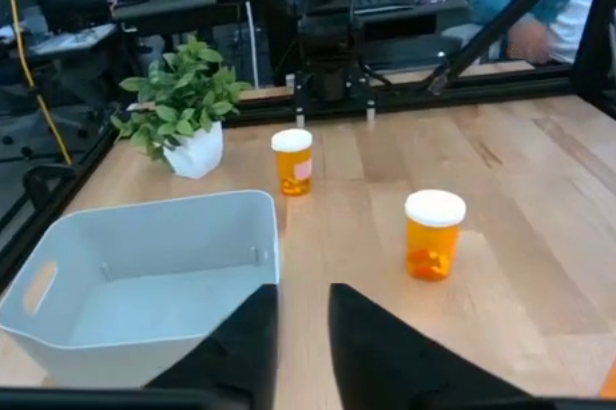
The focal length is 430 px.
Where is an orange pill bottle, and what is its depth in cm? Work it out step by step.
Pixel: (436, 209)
Edges: (435, 190), (435, 279)
Size in pixels = 279 − 190 = 89 px
True size ≈ 7.4 cm
Distance = focal length × true size / size in pixels = 430 × 7.4 / 89 = 35.8 cm
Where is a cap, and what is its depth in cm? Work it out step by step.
Pixel: (293, 139)
Edges: (271, 140), (312, 140)
Size in pixels = 312 − 271 = 41 px
True size ≈ 4.5 cm
Distance = focal length × true size / size in pixels = 430 × 4.5 / 41 = 47.2 cm
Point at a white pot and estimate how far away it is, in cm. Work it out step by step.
Pixel: (195, 158)
Edges: (171, 166), (222, 143)
Size in pixels = √((222 − 171)² + (166 − 143)²) = 56 px
True size ≈ 7.5 cm
Distance = focal length × true size / size in pixels = 430 × 7.5 / 56 = 57.6 cm
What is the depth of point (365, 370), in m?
0.077
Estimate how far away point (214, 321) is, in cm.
35.9
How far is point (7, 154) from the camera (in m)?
2.796
